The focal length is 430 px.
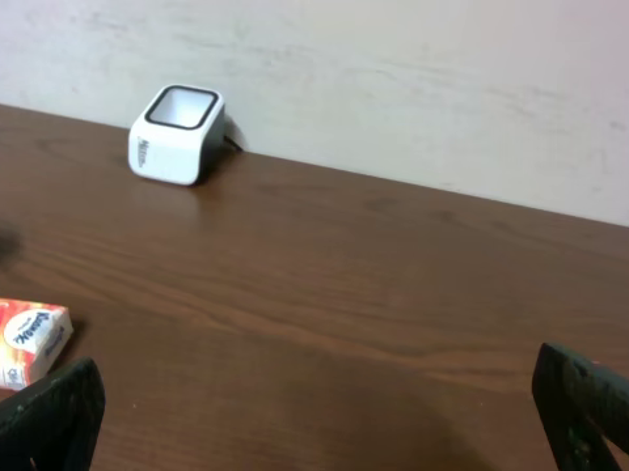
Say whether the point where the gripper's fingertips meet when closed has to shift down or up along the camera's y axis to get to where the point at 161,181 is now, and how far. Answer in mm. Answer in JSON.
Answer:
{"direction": "up", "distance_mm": 98}

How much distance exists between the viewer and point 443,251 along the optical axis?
1.501 ft

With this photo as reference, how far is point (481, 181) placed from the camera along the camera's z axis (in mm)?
564

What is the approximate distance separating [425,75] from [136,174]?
364mm

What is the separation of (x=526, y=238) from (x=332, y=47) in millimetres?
326

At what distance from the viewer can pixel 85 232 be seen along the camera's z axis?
1.296 feet

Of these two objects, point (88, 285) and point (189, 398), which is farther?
point (88, 285)

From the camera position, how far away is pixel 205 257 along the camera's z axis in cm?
38.9

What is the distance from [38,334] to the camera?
258mm

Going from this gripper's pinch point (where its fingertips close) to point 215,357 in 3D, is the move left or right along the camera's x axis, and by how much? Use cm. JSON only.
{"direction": "left", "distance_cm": 6.8}

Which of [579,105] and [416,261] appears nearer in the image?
[416,261]

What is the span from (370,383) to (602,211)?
0.45 meters

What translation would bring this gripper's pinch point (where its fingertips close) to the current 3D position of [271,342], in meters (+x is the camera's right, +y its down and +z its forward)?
(-0.030, 0.045, 0.222)

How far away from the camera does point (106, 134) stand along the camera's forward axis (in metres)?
0.59

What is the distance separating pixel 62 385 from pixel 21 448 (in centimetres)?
1.3

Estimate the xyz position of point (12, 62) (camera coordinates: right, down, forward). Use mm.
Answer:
(-433, -249, 597)

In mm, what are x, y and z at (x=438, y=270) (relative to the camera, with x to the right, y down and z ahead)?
(124, 35, 427)

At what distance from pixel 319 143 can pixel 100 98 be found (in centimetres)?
32.2

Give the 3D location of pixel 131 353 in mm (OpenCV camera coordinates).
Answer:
(-125, 81, 289)

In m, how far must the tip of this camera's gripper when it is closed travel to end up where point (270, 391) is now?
0.20

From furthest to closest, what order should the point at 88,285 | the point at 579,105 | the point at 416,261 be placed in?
the point at 579,105
the point at 416,261
the point at 88,285

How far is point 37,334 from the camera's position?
0.26 m

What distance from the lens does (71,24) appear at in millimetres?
558

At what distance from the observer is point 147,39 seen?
548 millimetres

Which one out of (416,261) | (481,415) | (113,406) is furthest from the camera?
(416,261)

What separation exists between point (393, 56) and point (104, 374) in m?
0.45

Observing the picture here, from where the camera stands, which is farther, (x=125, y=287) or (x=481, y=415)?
(x=125, y=287)
